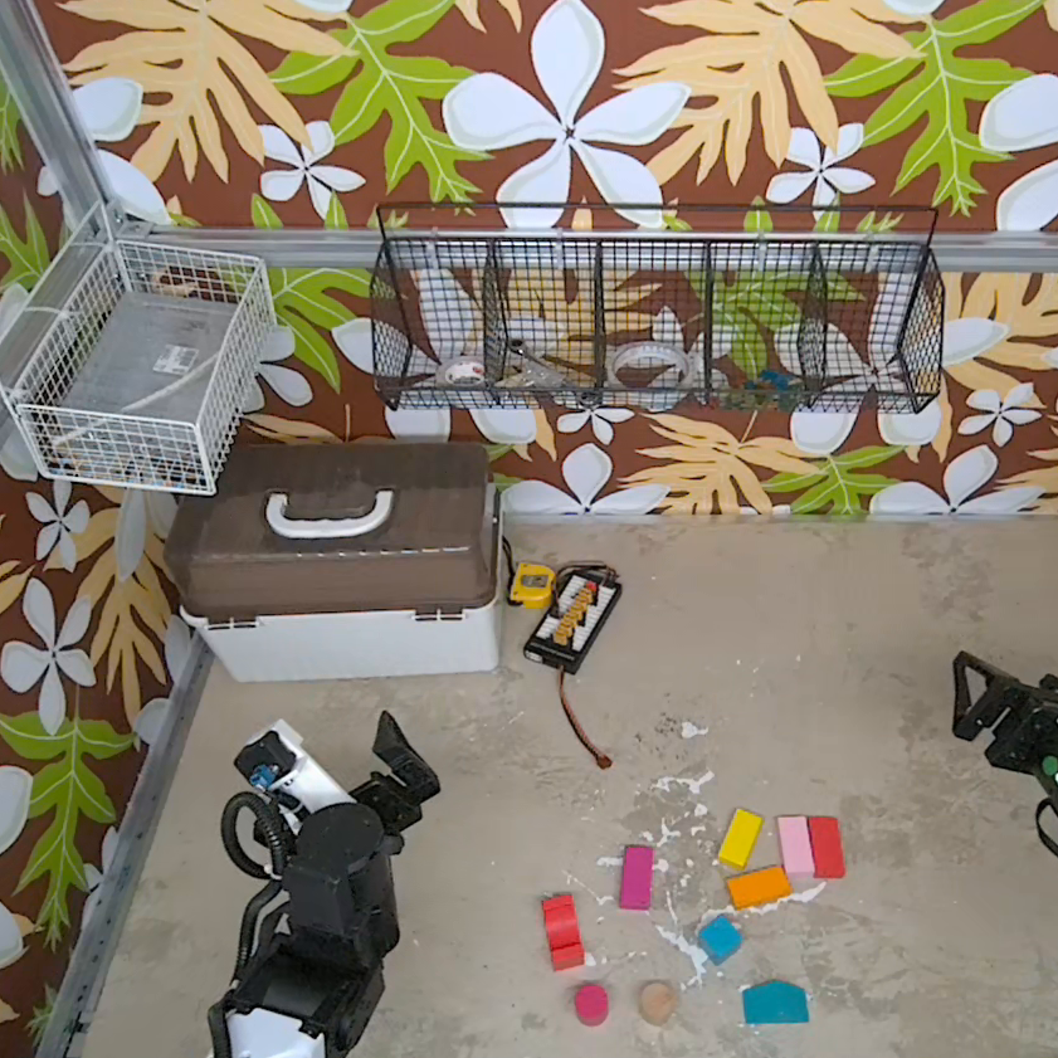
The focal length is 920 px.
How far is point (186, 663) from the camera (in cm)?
114.2
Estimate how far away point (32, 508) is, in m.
0.84
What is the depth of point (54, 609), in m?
0.87
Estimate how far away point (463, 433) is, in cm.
115.8
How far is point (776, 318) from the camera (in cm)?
99.6
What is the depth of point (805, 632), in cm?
111.2
